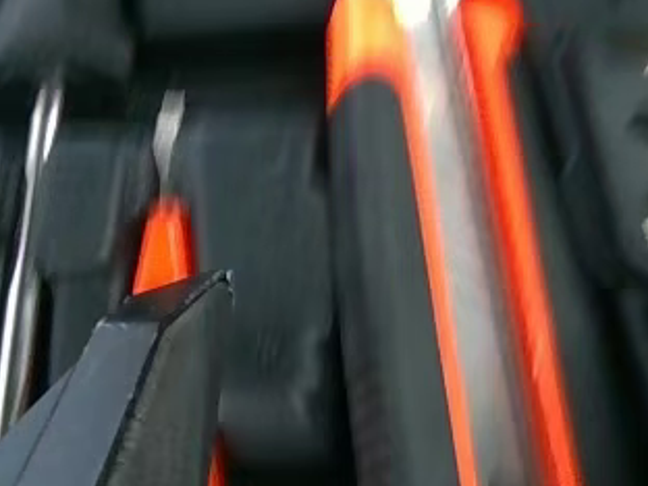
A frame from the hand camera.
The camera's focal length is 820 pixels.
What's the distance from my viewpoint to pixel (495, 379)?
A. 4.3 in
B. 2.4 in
A

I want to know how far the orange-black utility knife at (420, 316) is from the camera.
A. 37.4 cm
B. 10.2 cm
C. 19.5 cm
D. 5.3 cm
B

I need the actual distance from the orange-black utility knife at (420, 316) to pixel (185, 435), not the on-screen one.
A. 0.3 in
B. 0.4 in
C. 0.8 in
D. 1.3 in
D

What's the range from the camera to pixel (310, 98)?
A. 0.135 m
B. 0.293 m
A

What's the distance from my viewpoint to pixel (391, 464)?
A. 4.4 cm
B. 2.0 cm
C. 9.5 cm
C

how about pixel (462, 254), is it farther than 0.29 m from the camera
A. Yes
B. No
B

